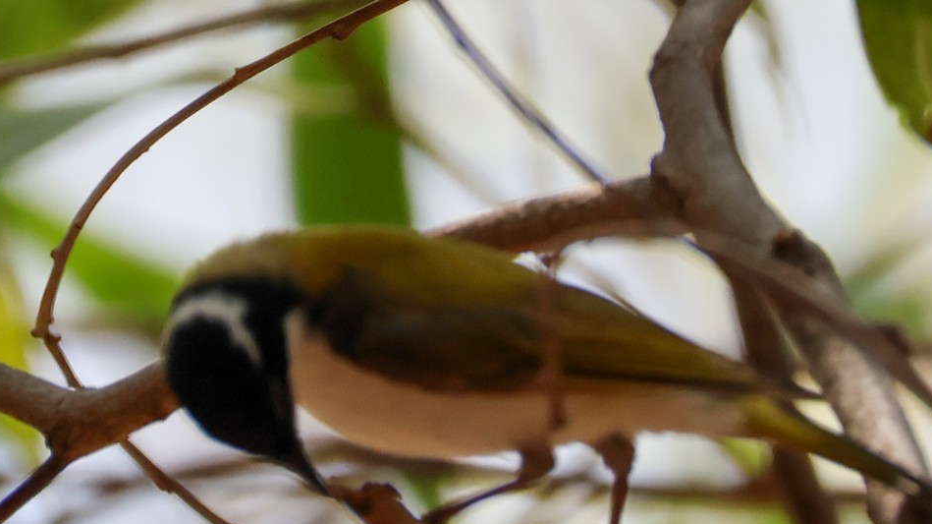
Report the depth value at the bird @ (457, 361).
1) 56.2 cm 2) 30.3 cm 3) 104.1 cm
2
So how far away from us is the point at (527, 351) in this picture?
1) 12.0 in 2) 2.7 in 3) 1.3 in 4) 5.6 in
1
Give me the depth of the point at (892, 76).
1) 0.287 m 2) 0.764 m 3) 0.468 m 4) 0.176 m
1
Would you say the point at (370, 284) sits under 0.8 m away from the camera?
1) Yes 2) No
1
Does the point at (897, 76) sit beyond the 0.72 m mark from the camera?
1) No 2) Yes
1
